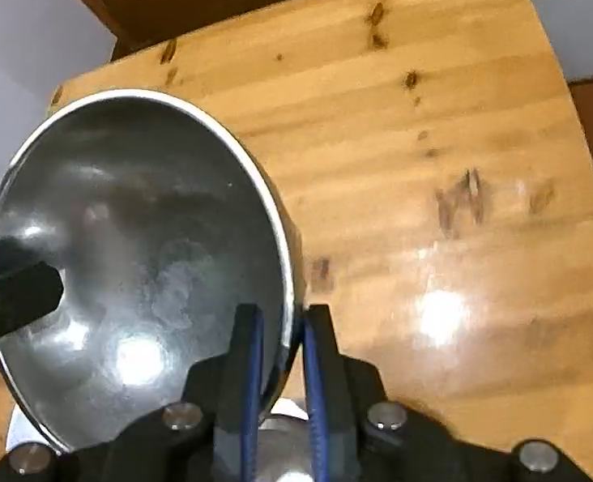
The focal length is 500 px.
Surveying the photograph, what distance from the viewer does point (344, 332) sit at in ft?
1.274

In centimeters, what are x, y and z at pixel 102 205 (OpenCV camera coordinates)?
(-6.3, -1.1, 15.3)

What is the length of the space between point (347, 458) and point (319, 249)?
13.72 inches

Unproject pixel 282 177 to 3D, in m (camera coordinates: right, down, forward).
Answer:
(-0.013, -0.059, 0.461)

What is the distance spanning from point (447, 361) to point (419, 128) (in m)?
0.204

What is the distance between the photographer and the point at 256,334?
10.8 cm

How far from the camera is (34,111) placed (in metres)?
1.295

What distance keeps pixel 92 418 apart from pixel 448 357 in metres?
0.276

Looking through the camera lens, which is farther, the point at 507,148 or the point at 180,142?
the point at 507,148

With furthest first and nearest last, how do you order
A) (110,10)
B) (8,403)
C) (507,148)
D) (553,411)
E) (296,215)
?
(110,10) → (8,403) → (296,215) → (507,148) → (553,411)

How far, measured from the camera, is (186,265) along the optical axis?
0.487ft

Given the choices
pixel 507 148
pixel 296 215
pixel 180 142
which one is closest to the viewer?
pixel 180 142

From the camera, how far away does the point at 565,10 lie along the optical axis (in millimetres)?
838

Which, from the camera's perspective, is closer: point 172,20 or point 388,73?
point 388,73

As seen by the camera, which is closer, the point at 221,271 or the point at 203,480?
the point at 203,480

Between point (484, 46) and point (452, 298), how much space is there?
0.245 m

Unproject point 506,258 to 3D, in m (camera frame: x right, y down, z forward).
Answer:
(0.161, 0.016, 0.358)

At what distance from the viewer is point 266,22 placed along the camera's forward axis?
0.550 metres

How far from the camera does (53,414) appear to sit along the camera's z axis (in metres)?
0.139

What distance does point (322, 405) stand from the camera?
3.43 inches

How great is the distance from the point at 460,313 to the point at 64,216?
0.294 metres

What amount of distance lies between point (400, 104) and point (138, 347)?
0.364 m

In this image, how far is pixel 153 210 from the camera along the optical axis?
5.90 inches
